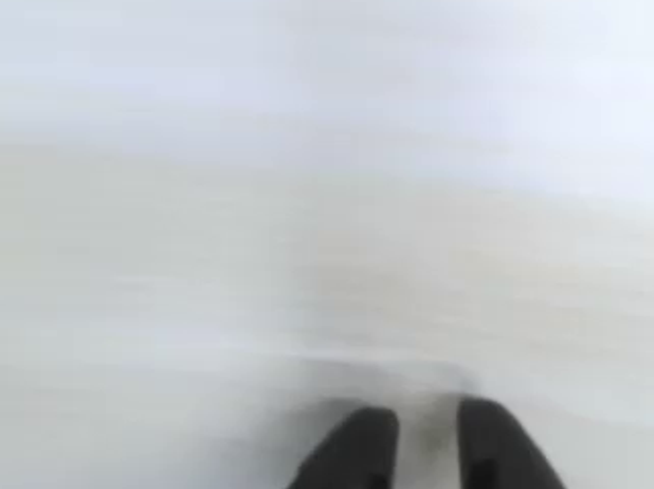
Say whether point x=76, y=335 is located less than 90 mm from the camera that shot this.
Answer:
Nope.
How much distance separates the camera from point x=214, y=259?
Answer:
Approximately 13.7 cm.
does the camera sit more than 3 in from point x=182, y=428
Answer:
Yep.
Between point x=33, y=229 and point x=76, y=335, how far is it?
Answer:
Approximately 2.2 cm.
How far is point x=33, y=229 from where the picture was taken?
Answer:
Approximately 13.7 cm.
